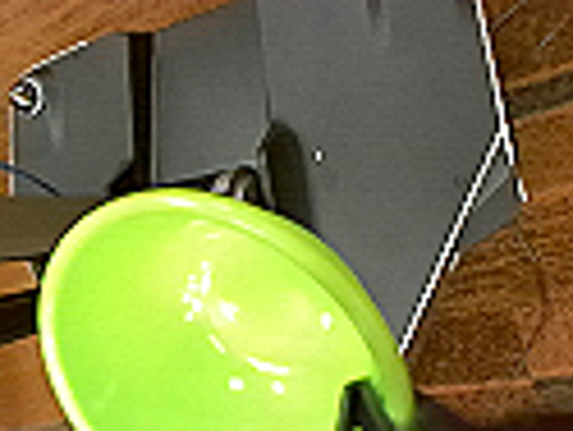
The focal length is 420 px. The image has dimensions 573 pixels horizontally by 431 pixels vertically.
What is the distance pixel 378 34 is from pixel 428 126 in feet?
0.363

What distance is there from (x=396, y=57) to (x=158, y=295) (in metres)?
0.353

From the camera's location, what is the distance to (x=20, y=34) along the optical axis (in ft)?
3.176

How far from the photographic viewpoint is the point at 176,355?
6.25 inches

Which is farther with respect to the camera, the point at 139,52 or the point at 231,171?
the point at 139,52

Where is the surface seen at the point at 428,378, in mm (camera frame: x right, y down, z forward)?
(233, 267, 663)

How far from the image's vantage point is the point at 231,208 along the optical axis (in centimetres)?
11.5

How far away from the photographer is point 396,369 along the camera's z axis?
0.115m

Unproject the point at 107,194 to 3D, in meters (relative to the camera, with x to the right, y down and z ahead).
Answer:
(-0.229, -0.027, 0.550)

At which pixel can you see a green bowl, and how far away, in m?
(208, 323), 0.161 m

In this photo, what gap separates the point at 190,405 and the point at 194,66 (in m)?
0.494

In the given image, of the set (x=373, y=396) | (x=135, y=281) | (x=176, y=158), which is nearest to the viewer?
(x=373, y=396)

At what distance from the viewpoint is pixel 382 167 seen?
408 mm

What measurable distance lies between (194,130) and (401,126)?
271mm

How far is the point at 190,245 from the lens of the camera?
149 millimetres

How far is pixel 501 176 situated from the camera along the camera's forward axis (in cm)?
37.7

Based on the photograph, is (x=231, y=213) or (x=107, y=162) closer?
(x=231, y=213)

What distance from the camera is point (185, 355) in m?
0.160
